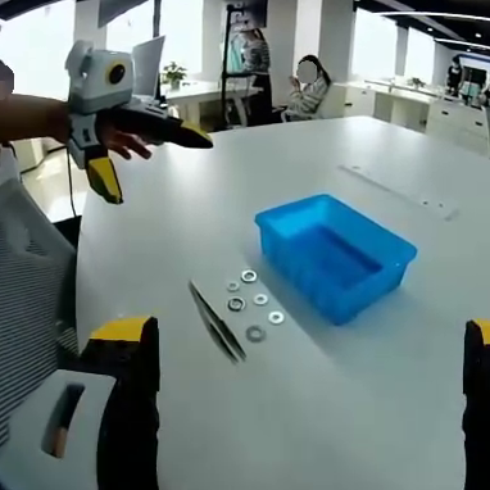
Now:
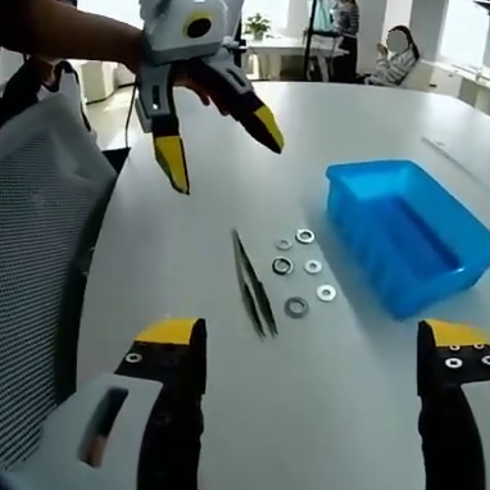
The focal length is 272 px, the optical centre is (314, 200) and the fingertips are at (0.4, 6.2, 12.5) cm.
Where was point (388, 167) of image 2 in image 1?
[306, 204]
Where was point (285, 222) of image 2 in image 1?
[230, 268]
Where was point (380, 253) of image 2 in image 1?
[312, 276]
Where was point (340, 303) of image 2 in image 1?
[289, 323]
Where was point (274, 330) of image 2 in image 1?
[243, 355]
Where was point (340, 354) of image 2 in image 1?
[298, 362]
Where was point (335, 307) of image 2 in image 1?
[285, 327]
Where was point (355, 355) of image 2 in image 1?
[310, 363]
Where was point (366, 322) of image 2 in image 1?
[313, 334]
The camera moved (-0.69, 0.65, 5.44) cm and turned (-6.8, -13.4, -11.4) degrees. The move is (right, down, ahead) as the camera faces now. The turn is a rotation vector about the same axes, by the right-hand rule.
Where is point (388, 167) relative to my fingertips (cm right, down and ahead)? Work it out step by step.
In image 1: (306, 204)
Lens distortion: too large to triangulate
Depth ≈ 31.3 cm
Right of the camera ≈ 8.7 cm
Down from the camera ≈ -4.0 cm
From the fingertips = (right, down, depth) - fingertips = (8.7, -4.0, 31.3) - (0.4, 6.2, 12.5) = (8.3, -10.2, 18.8) cm
Is that point where the fingertips would close? no
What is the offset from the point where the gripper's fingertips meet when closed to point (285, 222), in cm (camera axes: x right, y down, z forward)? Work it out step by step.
In image 1: (230, 268)
Lens distortion: small
With the camera's turn undone = (230, 268) rotated by (6.8, 13.4, 11.4) degrees = (289, 222)
Parallax in x = 289 - 285 = 4 px, too small to triangulate
Depth ≈ 28.5 cm
Right of the camera = (x - centre x) * depth / focal length = (285 - 314) * 28.5 / 272 = -3.0 cm
Down from the camera = (y - centre y) * depth / focal length = (222 - 200) * 28.5 / 272 = 2.3 cm
From the fingertips = (right, down, depth) - fingertips = (-3.0, 2.3, 28.5) - (0.4, 6.2, 12.5) = (-3.4, -3.9, 16.0) cm
Is that point where the fingertips would close? no
